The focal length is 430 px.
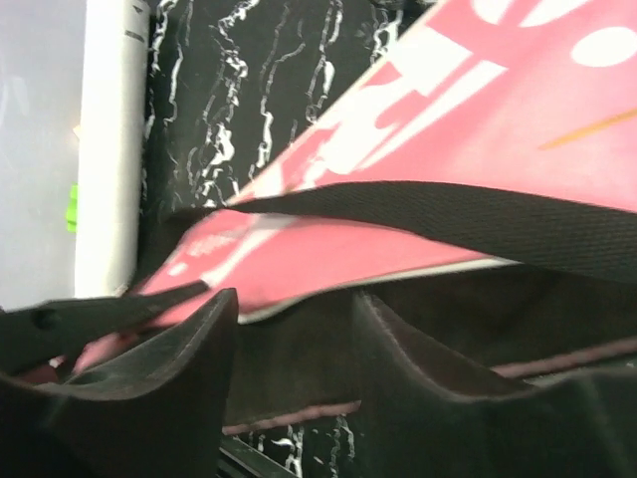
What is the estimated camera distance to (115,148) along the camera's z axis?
0.464 m

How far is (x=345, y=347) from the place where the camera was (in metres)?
0.282

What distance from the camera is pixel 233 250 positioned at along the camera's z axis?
0.207 metres

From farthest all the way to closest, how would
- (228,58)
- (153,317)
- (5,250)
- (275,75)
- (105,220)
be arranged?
(5,250), (105,220), (228,58), (275,75), (153,317)

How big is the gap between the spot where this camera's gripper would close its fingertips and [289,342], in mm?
160

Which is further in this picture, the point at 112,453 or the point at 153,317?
the point at 153,317

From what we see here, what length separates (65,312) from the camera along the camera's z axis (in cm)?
15.0

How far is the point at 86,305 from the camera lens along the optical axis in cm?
15.9

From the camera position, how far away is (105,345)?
0.542ft

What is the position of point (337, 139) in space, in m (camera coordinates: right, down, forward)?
(0.009, -0.049, 0.212)

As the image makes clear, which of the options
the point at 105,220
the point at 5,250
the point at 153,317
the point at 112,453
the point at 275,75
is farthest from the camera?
the point at 5,250

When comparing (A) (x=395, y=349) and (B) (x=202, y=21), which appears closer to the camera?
(A) (x=395, y=349)

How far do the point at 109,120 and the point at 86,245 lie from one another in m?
0.139

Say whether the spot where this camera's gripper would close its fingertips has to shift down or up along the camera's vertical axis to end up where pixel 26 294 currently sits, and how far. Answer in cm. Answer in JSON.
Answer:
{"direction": "down", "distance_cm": 5.8}

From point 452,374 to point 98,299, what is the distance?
0.147m

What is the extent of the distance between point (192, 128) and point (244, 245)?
30.2cm

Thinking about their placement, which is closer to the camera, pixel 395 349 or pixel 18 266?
pixel 395 349

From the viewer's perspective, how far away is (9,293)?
22.59 inches

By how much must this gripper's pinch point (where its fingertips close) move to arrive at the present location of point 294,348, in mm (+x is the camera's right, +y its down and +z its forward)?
(-9, 55, 150)

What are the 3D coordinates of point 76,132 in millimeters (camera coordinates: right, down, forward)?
(-347, -152, 598)

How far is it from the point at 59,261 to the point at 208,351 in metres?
0.645

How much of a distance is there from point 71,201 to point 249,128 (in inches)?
13.83

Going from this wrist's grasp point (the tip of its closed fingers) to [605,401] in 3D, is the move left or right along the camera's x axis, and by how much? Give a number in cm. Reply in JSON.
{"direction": "right", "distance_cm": 3.0}

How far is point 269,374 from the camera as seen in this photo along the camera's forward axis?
0.309m

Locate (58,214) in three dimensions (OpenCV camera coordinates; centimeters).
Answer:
(-37.9, -3.5, 60.5)

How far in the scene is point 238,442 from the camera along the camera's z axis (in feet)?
1.427

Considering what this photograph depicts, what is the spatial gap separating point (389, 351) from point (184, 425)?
44 mm
